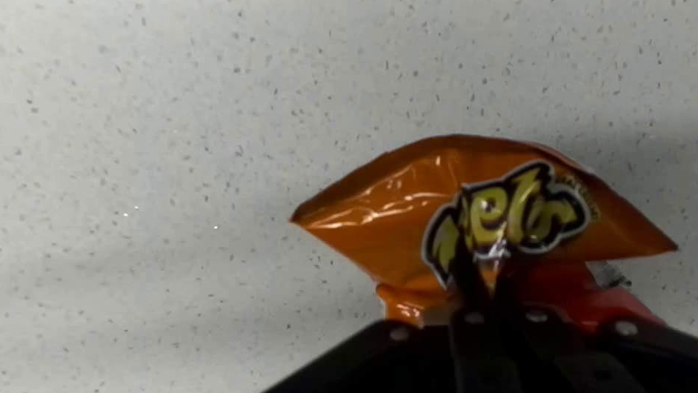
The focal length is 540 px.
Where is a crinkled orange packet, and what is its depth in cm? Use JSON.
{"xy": [484, 190], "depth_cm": 14.3}
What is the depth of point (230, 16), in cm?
25.4
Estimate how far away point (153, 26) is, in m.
0.25
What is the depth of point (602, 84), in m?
0.27
